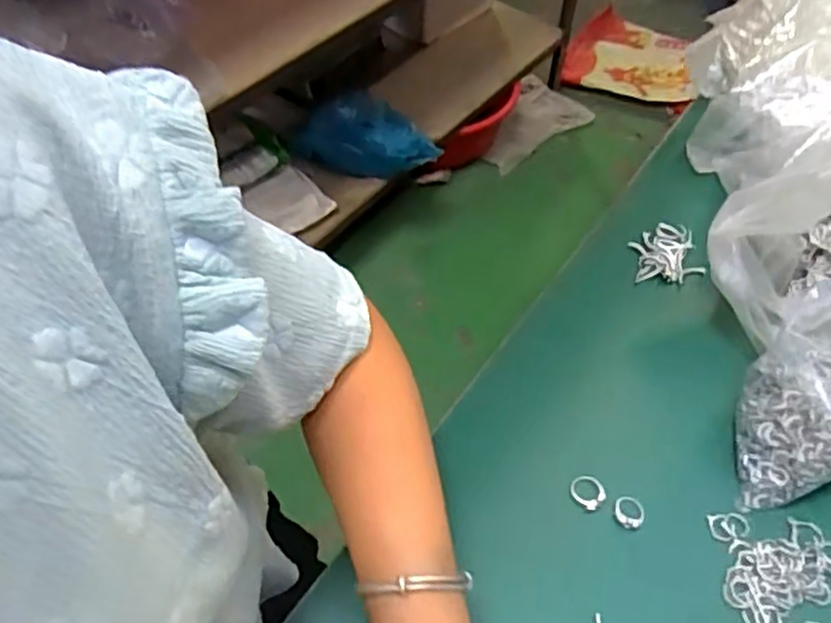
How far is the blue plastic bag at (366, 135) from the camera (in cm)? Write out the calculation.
Opposite edges: (313, 111), (435, 160)
Actual span ≈ 27.3 cm
Span in pixels = √((435 - 313)² + (160 - 111)²) = 131 px
Focal length ≈ 670 px
Distance = focal length × actual span / span in pixels = 670 × 27.3 / 131 = 139.6 cm
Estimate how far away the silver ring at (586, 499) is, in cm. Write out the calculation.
Opposite edges: (572, 480), (602, 504)
Actual span ≈ 2.6 cm
Span in pixels = √((602 - 572)² + (504 - 480)²) = 38 px
Distance = focal length × actual span / span in pixels = 670 × 2.6 / 38 = 45.8 cm
